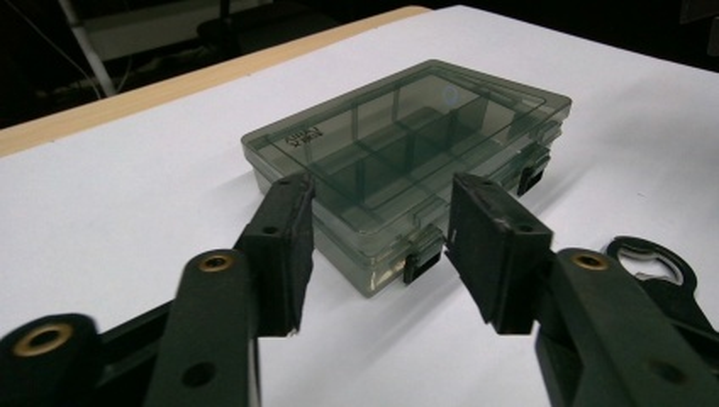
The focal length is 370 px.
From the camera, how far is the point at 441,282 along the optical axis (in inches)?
8.71

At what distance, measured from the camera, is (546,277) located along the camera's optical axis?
77mm

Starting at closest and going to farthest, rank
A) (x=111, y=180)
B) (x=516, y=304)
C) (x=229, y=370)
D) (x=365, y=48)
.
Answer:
(x=229, y=370), (x=516, y=304), (x=111, y=180), (x=365, y=48)

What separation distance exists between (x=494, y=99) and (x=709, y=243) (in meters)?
0.177

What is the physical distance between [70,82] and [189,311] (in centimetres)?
199.2

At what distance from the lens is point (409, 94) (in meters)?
0.342

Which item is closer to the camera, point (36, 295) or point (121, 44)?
point (36, 295)

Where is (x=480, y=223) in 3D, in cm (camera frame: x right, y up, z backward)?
(3.0, -0.5, -9.0)

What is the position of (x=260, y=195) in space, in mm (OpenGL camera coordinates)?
(-74, 6, -276)

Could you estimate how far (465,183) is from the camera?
0.102m

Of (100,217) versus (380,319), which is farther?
(100,217)

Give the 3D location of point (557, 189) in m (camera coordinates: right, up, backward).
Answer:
(0.152, 0.011, -0.281)

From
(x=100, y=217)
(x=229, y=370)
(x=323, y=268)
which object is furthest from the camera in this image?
(x=100, y=217)

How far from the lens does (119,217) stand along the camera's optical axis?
0.260 metres

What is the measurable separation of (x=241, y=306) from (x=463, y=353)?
15.9 centimetres

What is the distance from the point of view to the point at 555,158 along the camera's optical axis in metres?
0.309

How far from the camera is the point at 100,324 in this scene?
20.1cm

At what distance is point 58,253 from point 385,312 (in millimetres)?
214

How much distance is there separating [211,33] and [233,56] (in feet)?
0.484

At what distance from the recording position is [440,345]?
0.193 metres

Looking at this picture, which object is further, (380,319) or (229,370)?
(380,319)

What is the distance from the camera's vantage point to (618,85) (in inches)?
15.94

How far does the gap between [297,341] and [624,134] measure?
338 millimetres
